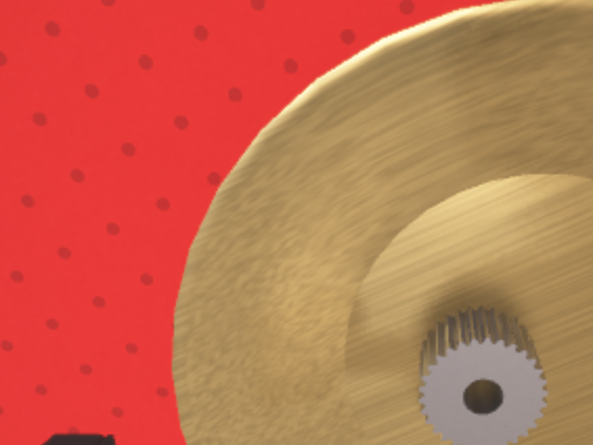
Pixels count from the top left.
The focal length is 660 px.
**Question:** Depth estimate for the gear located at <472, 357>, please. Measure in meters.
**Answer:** 0.164

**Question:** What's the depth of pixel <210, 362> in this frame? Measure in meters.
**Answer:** 0.183

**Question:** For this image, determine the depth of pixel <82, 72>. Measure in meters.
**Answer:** 0.190

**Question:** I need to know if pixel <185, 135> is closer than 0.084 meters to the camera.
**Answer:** no

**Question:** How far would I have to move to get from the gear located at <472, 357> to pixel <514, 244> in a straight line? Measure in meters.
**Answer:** 0.035

